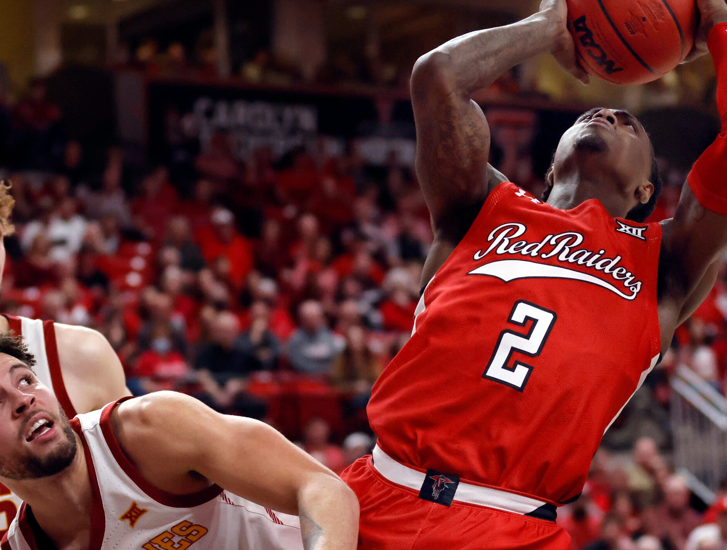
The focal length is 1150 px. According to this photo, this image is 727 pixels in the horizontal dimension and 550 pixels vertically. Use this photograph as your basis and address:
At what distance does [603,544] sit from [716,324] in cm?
483

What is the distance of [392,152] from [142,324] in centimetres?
615

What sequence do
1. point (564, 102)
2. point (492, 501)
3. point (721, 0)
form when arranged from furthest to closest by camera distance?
point (564, 102) > point (721, 0) > point (492, 501)

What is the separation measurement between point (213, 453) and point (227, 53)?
47.0 feet

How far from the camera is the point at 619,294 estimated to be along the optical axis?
2.62m

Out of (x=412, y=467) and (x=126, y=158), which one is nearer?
(x=412, y=467)

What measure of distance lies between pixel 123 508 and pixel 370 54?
13.8 metres

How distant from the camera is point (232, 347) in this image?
9.32 metres

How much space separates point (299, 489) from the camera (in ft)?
7.83

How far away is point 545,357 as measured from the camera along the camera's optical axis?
2.52m

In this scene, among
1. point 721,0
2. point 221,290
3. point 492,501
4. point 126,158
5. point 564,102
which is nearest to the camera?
point 492,501

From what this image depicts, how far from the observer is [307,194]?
13500 mm

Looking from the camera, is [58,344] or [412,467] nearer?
[412,467]

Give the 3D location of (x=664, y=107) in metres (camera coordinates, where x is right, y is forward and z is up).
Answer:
(4.43, 16.75, 2.46)

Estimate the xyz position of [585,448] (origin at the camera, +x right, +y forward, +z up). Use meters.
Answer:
(0.49, 2.53, -0.39)

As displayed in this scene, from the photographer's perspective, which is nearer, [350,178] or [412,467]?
[412,467]

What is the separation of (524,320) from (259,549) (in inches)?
34.8

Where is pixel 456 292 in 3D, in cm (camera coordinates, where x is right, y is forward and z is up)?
(21, 265, -4)

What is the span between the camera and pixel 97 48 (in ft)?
51.8

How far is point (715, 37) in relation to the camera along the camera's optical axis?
9.46 ft

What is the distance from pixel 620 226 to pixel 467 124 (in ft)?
1.46

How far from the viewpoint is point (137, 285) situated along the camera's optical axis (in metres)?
10.4

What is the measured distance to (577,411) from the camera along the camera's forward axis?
8.22 feet
